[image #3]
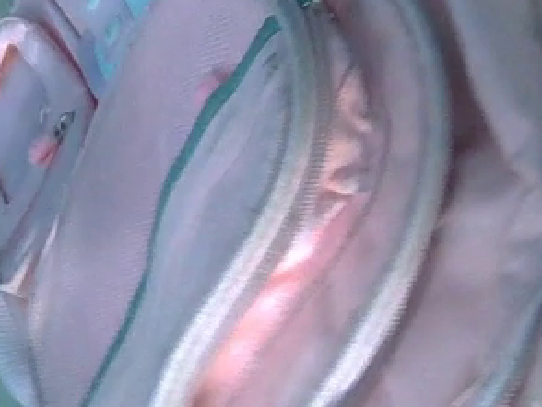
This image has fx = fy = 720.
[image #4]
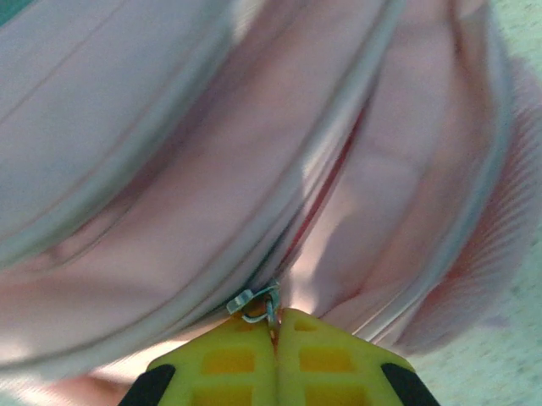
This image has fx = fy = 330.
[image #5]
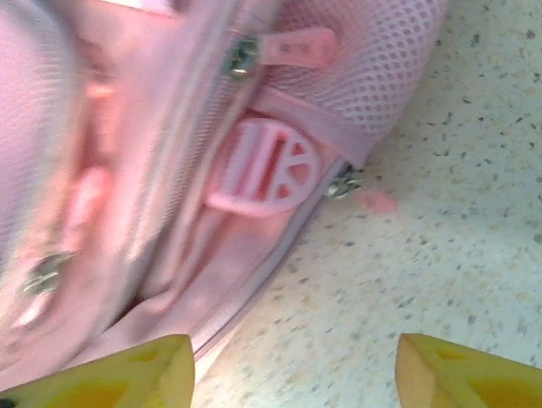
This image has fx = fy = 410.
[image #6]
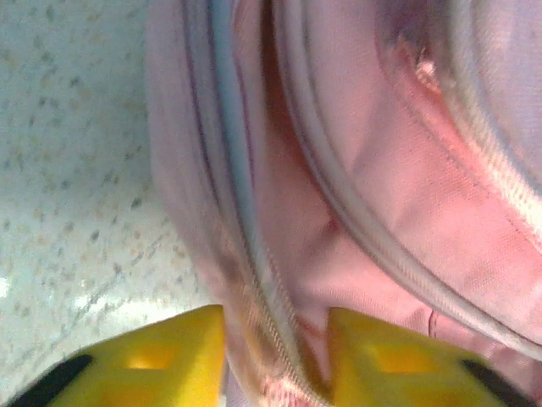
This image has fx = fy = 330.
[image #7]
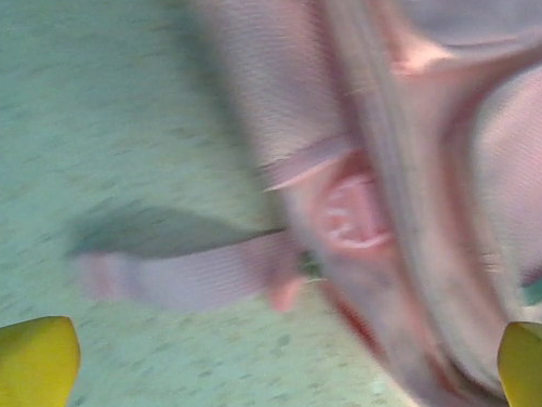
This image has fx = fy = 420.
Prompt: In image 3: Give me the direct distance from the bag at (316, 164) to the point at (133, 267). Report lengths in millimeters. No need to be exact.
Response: 120mm.

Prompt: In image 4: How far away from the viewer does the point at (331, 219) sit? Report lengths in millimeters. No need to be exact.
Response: 149mm.

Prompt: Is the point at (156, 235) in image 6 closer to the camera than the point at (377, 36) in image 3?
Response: Yes.

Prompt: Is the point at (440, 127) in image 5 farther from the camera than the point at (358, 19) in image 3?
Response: No.

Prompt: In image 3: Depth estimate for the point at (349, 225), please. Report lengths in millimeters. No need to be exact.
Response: 207mm.

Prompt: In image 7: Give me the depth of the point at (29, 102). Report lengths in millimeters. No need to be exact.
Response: 177mm.

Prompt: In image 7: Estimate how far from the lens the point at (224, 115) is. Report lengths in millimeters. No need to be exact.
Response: 206mm.

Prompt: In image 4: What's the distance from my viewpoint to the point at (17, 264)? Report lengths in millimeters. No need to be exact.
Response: 145mm.

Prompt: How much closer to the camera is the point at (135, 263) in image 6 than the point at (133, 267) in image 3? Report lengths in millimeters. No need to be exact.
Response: 161mm.

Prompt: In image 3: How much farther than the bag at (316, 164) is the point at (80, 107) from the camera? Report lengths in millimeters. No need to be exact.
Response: 180mm.

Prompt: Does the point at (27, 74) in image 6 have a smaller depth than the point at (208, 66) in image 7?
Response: Yes.

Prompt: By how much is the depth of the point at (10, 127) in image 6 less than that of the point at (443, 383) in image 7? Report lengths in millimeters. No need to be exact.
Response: 94mm.

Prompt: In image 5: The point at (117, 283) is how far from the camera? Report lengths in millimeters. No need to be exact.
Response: 143mm.

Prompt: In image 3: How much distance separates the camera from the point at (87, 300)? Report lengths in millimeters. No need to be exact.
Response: 316mm.

